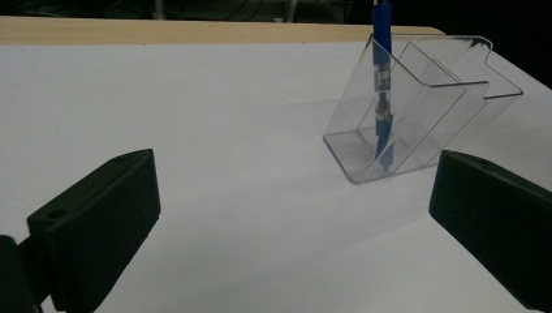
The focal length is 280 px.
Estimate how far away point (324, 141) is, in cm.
26.4
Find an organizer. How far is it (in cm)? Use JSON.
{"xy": [451, 94], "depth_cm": 17.7}
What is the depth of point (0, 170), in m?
0.18
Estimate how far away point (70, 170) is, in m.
0.19
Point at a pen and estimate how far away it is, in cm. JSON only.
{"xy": [382, 112], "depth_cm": 19.8}
